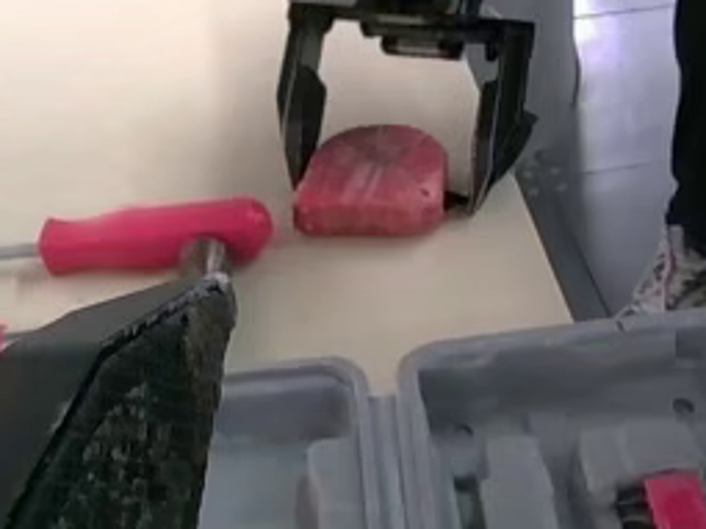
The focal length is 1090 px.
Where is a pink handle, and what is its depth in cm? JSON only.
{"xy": [125, 239], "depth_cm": 40.9}
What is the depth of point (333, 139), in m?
0.445
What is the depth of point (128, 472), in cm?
7.6
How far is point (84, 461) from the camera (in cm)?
6.9
